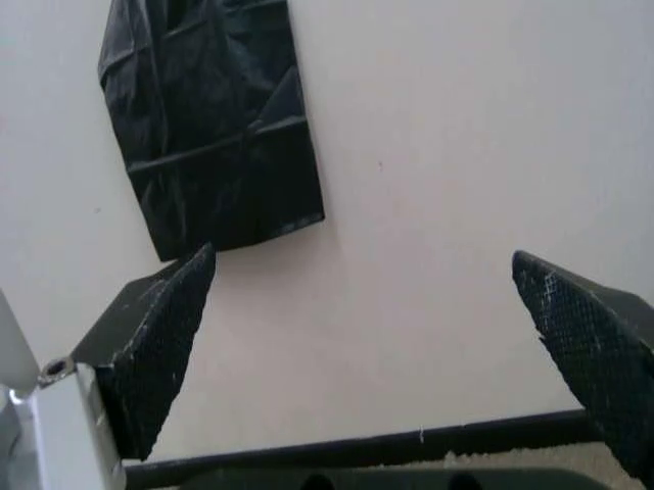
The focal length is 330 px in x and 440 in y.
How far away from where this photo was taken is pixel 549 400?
22.92 inches

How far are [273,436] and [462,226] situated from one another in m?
0.49

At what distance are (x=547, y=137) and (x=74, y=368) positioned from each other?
55.6cm

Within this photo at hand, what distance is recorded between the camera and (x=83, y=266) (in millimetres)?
627

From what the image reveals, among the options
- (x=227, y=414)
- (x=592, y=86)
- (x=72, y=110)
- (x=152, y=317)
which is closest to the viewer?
(x=152, y=317)

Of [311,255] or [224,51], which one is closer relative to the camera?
[224,51]

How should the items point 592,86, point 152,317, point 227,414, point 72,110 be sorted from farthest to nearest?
point 227,414
point 72,110
point 592,86
point 152,317

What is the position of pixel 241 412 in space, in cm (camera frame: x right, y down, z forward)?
(-16.8, 25.6, 68.1)

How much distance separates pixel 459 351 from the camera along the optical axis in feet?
1.89

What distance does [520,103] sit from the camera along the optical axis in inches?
17.86

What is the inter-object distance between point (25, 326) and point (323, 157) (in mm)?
692

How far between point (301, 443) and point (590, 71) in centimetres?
67.4

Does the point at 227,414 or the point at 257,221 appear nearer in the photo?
the point at 257,221

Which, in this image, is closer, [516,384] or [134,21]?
[134,21]

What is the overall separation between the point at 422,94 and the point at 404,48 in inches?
2.12

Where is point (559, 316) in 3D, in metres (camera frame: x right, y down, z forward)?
(0.069, 0.015, 0.095)

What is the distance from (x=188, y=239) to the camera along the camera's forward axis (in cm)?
53.0

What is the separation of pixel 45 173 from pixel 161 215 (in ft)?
0.81

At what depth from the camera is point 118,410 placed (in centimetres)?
6.9

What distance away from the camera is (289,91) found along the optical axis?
46.8cm

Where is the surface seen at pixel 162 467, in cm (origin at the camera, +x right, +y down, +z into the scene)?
(-36.5, 37.4, 74.6)

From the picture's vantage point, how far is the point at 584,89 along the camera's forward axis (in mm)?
438

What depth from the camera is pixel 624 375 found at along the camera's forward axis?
75 millimetres
